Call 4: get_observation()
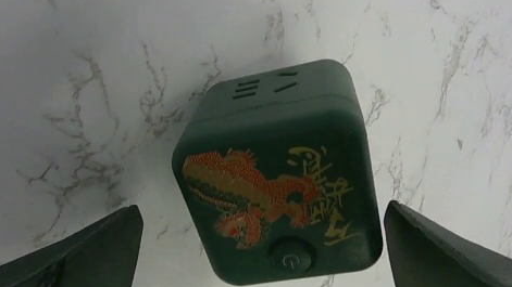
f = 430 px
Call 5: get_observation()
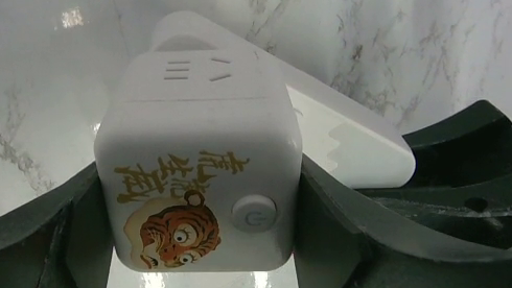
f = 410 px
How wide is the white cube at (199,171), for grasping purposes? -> 2.1in
